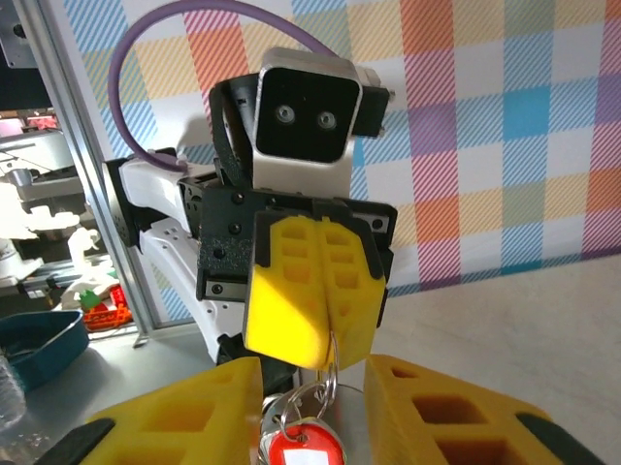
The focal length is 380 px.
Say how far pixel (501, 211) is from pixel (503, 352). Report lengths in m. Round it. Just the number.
0.32

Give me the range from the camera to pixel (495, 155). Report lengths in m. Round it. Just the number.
0.71

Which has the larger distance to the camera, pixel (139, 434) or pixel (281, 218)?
pixel (281, 218)

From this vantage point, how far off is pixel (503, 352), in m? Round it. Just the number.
0.54

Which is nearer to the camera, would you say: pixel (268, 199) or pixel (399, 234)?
pixel (268, 199)

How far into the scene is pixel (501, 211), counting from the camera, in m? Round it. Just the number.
0.75

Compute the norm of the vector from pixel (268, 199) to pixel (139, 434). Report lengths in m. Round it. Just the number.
0.13

